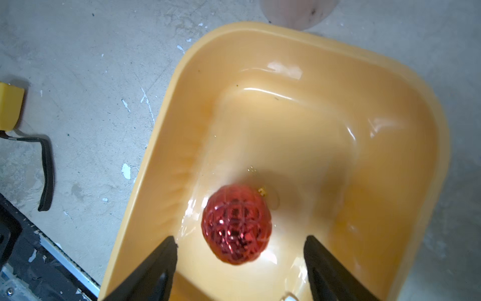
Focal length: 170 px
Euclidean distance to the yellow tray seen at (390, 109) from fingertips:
0.123 m
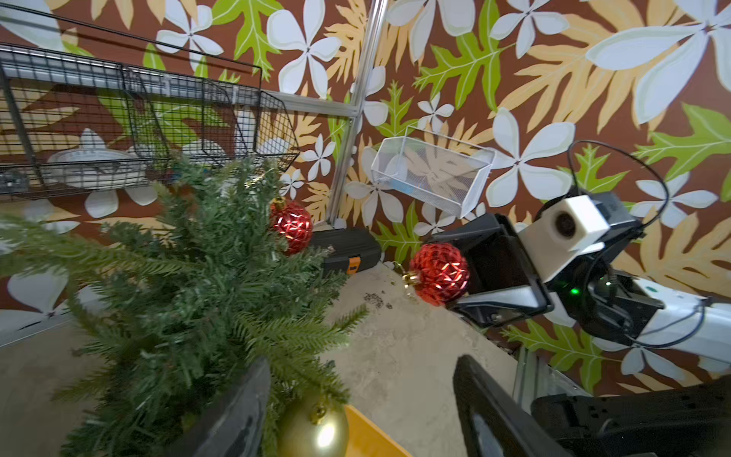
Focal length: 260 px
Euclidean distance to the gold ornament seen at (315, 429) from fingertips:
0.129 m
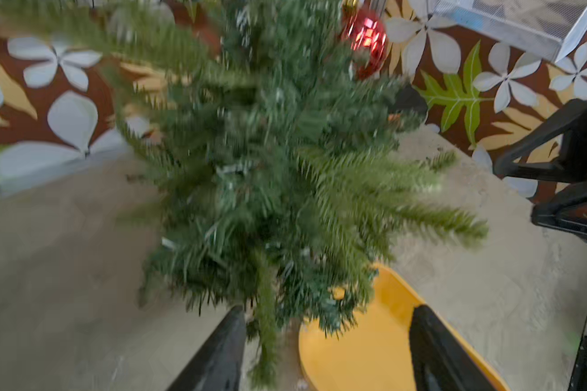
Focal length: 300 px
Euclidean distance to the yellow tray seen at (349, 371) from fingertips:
0.342 m
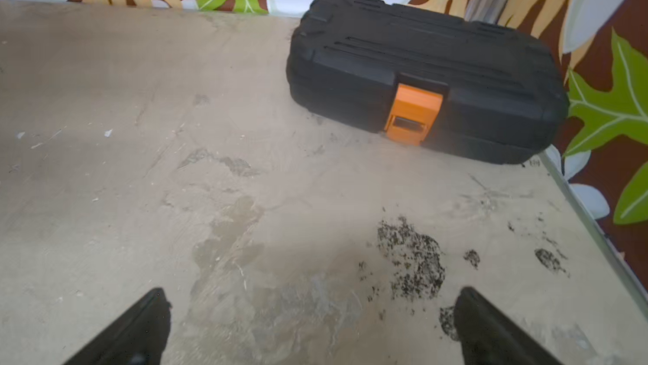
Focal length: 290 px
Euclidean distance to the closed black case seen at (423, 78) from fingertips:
0.197 m
